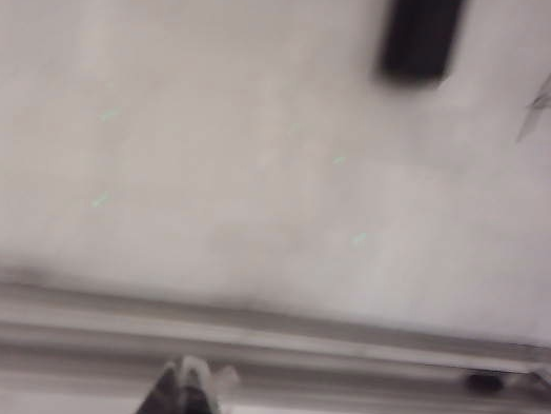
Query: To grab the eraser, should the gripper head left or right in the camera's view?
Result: right
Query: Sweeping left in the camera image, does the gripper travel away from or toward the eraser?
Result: away from
